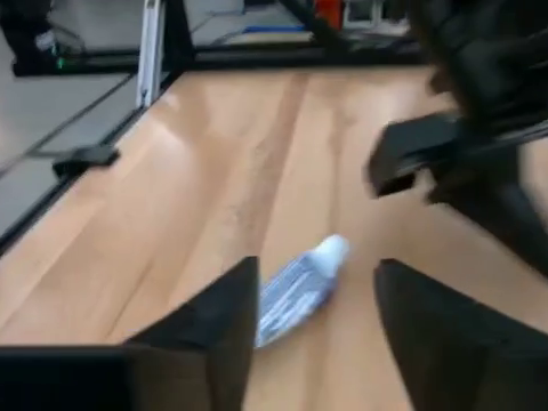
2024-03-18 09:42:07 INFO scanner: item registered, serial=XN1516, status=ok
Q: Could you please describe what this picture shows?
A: A blurry view from a robot's gripper shows its dark fingers around a small greyish object with a white end on a light wooden surface, with dark equipment at the right and a black frame behind.
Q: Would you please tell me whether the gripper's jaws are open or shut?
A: The gripper's jaws are open.
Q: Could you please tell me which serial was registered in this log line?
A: The registered serial is XN1516.
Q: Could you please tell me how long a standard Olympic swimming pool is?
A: 50 metres
Q: What's the distance to the point at (x=296, y=284) from the camera position in cm? Answer in JSON.
A: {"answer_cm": 19.7}
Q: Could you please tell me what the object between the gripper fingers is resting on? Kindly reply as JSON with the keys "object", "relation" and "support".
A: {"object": "small container with a white end", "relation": "on", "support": "wooden table"}
